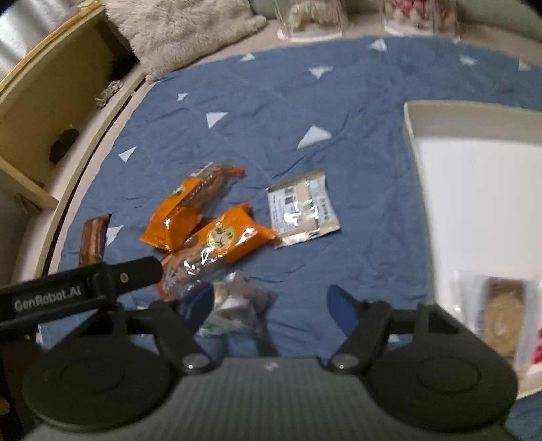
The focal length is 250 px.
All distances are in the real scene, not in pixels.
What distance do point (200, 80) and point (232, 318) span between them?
1.513 feet

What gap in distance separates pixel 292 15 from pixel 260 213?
1.657ft

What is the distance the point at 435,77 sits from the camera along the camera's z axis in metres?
0.266

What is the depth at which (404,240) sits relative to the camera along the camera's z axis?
208mm

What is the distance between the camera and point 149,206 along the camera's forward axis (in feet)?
1.027

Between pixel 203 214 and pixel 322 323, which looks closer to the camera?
pixel 322 323

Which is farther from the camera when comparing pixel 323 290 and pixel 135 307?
pixel 135 307

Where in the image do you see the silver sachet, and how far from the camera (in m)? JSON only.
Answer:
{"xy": [301, 207], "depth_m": 0.249}

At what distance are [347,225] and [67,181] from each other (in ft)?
1.849

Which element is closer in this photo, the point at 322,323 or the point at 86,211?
the point at 322,323

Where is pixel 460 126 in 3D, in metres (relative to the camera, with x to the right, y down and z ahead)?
(0.215, -0.119, 0.207)

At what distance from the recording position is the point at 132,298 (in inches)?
10.00

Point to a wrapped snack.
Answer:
[505, 315]

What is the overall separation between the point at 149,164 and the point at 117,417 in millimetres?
386

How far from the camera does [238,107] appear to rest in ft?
1.180

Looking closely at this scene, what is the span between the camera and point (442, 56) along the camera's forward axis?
0.276 m

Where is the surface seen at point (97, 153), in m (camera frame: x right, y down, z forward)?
(-0.398, -0.177, 0.457)

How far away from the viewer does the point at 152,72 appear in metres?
0.509

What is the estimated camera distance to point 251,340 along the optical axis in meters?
0.207
